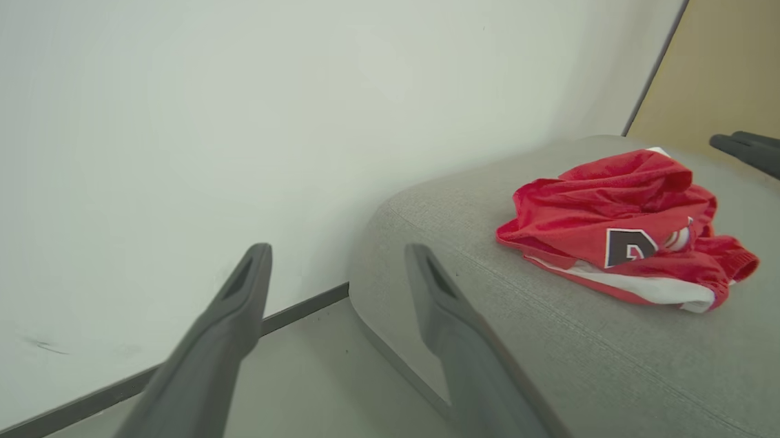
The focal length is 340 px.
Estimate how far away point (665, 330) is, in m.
0.315
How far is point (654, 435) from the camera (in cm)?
28.6
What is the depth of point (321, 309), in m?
0.766
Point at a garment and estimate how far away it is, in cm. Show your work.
Pixel: (610, 226)
Edges: (609, 294), (664, 153)
Span in pixels = √((664 − 609)² + (294 − 153)²) = 151 px
Physical span ≈ 15.9 cm
Distance = focal length × physical span ÷ span in pixels = 340 × 15.9 ÷ 151 = 35.8 cm
